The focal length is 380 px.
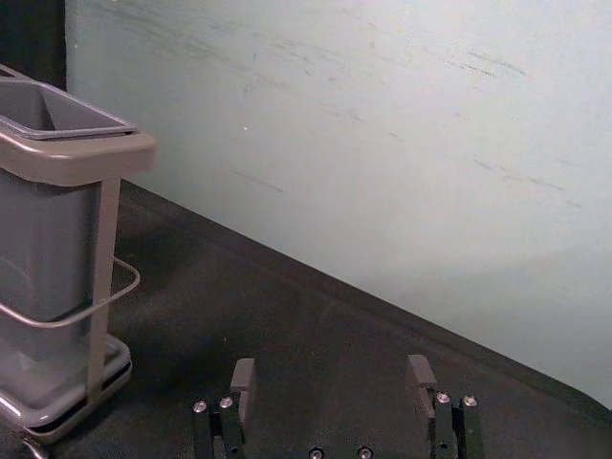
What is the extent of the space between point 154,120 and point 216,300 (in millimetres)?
569

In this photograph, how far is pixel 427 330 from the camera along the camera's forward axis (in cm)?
39.3

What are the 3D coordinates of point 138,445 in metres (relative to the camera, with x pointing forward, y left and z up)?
(0.217, 0.097, -0.125)

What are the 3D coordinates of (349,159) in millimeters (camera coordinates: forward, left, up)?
(675, -79, 128)

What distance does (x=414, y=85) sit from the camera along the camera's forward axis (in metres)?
0.60

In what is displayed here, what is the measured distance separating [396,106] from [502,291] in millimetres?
380

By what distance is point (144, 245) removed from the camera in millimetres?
373

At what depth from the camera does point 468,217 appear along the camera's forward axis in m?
0.65

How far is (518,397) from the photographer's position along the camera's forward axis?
349 mm

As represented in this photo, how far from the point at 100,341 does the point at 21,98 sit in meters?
0.13

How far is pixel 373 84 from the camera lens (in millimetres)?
619

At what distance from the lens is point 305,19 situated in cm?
61.6

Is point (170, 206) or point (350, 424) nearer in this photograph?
point (350, 424)

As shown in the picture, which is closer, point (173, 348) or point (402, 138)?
point (173, 348)

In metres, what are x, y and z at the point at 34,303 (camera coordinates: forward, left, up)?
(0.172, 0.124, -0.034)

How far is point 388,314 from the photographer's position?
398 mm

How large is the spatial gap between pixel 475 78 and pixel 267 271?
44.5cm

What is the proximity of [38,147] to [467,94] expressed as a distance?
601mm

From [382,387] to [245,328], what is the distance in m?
0.12

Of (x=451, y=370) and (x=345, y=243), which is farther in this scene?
(x=345, y=243)

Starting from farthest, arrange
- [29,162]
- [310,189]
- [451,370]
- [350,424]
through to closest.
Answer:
[310,189], [451,370], [350,424], [29,162]

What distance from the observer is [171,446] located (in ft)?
0.73

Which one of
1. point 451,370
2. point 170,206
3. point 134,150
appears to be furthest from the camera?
point 170,206
